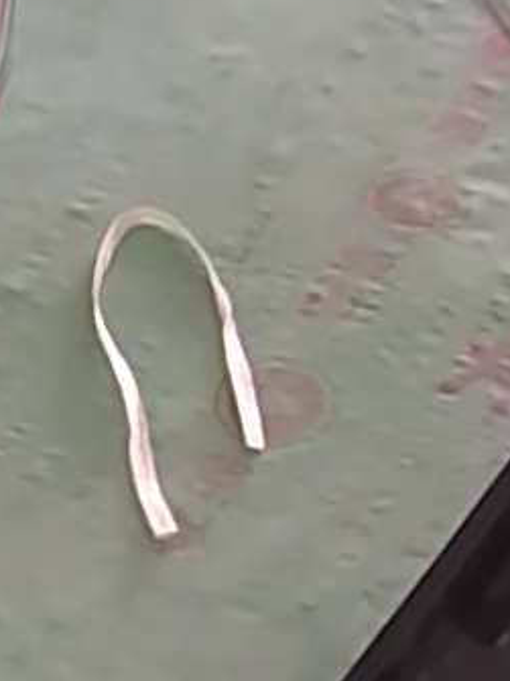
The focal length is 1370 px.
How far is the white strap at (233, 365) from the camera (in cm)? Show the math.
Opposite edges: (106, 229), (178, 530)
Physical span ≈ 18.3 cm
Span in the image = sqrt((178 - 106)^2 + (530 - 229)^2) = 309 px
Distance = focal length * physical span / span in the image = 1370 * 18.3 / 309 = 81.1 cm
